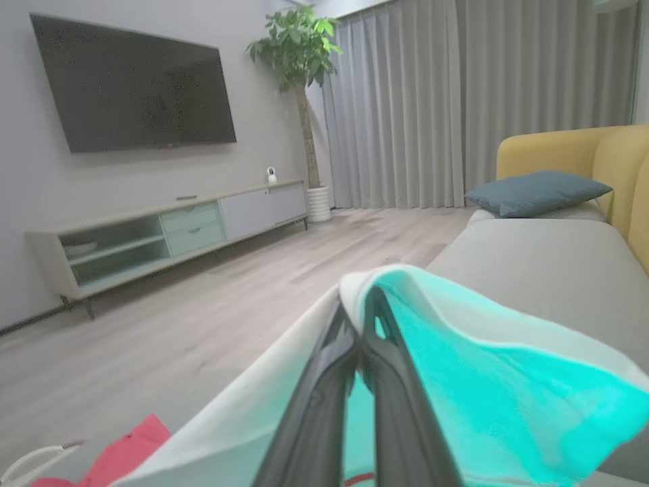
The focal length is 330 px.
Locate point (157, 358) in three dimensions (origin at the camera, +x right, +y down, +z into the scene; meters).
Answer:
(-0.679, 0.473, 1.390)

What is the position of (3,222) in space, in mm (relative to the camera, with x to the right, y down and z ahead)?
(-1682, -106, 1860)

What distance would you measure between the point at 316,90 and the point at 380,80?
29.79 inches

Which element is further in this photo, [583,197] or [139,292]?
[139,292]

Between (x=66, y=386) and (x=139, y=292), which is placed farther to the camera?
(x=139, y=292)

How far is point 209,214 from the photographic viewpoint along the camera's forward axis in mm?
2455

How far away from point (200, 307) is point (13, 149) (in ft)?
4.189

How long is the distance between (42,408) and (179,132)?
1.940 metres

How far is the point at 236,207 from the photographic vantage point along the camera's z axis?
2615 millimetres

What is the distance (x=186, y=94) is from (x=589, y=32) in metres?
3.219

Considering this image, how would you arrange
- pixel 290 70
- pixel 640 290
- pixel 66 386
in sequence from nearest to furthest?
1. pixel 640 290
2. pixel 66 386
3. pixel 290 70

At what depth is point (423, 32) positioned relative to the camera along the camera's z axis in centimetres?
328.2

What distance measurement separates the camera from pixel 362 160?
4.016 metres

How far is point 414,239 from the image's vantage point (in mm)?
2551

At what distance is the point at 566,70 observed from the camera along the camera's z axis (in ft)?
8.943

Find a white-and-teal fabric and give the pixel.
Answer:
[498, 379]

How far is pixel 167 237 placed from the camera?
2.219 meters

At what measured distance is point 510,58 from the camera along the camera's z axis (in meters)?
2.944
